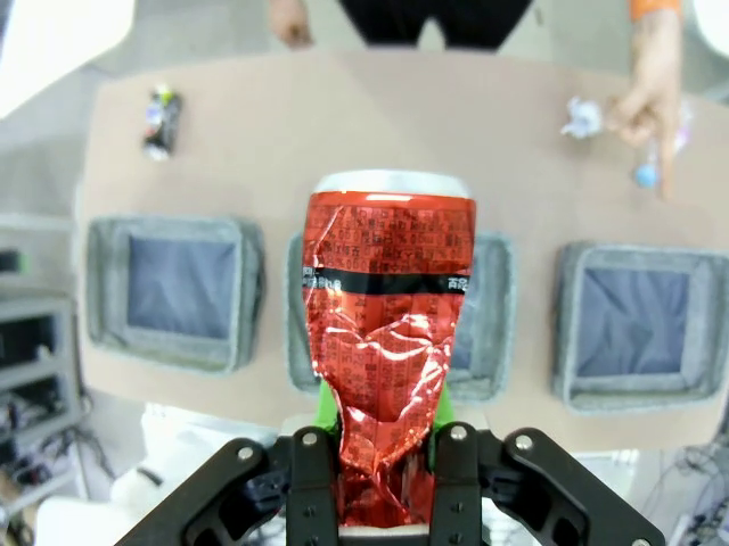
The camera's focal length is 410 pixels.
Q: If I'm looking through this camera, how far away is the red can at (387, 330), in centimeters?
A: 10.2 centimeters
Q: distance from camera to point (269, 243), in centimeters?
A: 60.6 centimeters
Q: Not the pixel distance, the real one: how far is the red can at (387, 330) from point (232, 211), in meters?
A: 0.562 meters
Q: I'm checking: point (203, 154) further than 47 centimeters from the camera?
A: Yes
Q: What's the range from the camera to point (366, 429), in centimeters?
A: 10.5 centimeters
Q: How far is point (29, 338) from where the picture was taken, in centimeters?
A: 140.1 centimeters
